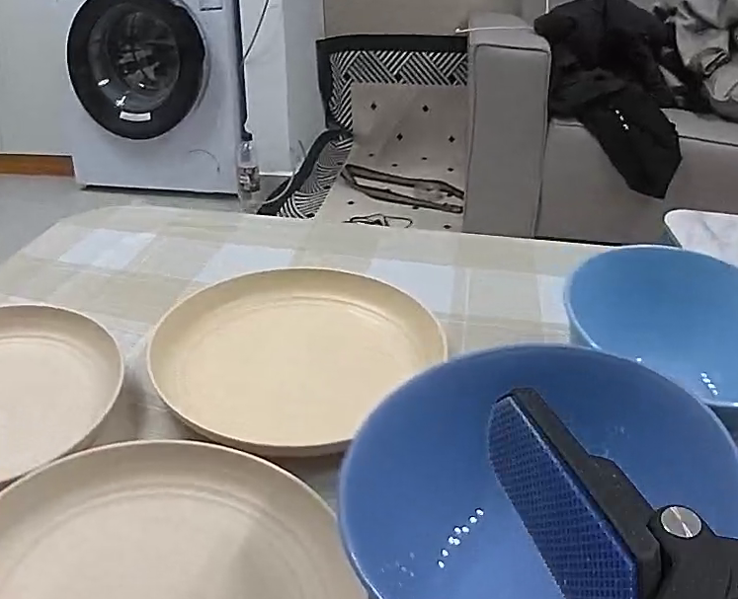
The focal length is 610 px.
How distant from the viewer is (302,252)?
25.17 inches

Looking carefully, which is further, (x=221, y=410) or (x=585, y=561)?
(x=221, y=410)

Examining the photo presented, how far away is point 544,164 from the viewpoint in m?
1.595

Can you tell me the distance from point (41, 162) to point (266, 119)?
1.063m

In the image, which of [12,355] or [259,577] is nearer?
[259,577]

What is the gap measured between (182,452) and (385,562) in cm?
15.8

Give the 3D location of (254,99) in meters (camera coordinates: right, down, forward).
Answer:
(-0.364, -0.654, 1.884)

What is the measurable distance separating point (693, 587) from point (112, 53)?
2.207m

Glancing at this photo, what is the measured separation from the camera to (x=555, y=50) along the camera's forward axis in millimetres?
1515

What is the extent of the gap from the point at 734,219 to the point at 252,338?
921 millimetres

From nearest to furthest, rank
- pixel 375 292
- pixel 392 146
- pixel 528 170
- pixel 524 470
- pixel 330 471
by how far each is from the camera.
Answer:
pixel 524 470
pixel 330 471
pixel 375 292
pixel 528 170
pixel 392 146

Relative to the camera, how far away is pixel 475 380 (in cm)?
33.3

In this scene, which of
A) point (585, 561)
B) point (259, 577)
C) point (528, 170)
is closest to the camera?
point (585, 561)

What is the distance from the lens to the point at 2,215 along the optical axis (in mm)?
1884

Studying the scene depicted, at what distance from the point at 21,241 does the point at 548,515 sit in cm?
200.1

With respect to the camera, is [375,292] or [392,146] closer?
[375,292]

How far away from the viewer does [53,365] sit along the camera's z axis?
432 millimetres

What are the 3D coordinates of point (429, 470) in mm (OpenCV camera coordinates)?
(34, 90, 314)

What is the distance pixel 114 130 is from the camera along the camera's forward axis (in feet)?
6.220

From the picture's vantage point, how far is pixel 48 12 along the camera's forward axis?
182.9 cm

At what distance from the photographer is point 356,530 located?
244mm

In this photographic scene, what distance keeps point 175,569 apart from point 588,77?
156.4 centimetres

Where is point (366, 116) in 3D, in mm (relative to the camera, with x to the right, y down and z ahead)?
(1, -751, 2444)
